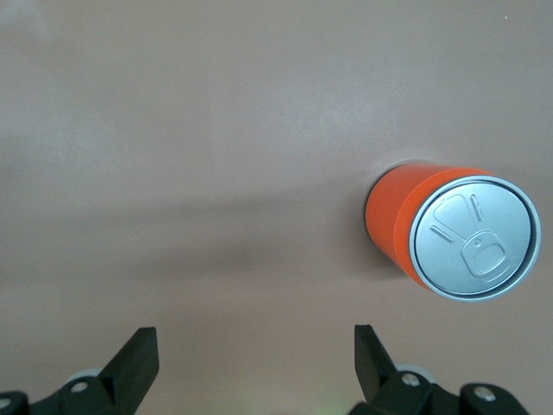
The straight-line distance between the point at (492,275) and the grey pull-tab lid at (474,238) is 5.8 centimetres.
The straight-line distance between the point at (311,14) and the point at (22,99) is 53.0 centimetres.
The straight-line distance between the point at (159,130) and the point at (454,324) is 67.2 centimetres.
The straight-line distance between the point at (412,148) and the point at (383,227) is 17.9 centimetres.
